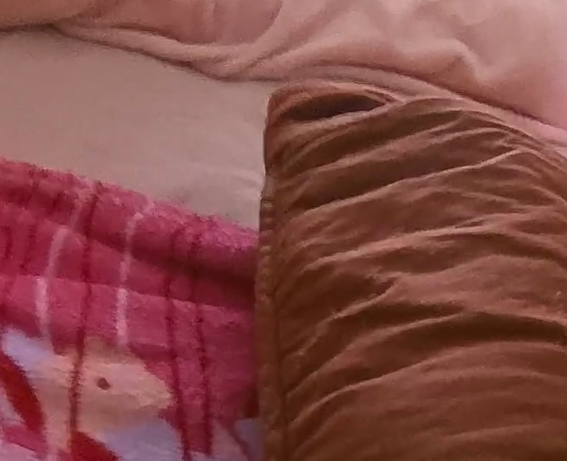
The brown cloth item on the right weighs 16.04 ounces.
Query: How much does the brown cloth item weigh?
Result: 16.04 ounces
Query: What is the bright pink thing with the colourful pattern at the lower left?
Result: It looks like a fuzzy, patterned blanket.
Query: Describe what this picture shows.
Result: A close view of several soft fabrics lying together, with a brown cloth item on the right, a bright pink patterned one at the lower left, and paler pink ones behind them.
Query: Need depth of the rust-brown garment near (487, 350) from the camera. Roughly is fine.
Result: ~0.14 metres
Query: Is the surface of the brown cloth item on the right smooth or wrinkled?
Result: It is wrinkled, with many creases running across it.
